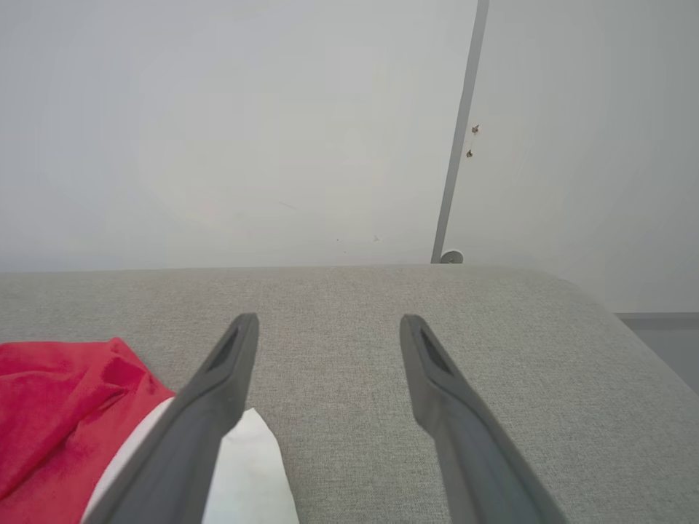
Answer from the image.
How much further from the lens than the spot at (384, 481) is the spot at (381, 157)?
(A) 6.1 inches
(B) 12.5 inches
(B)
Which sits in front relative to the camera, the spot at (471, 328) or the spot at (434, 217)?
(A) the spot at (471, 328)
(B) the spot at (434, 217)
(A)
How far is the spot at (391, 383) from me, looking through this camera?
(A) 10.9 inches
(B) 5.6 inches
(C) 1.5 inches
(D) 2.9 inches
(A)
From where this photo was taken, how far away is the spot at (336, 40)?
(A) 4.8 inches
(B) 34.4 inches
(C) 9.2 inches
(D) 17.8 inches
(D)
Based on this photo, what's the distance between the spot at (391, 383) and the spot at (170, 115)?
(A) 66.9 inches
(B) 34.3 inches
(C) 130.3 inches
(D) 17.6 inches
(D)
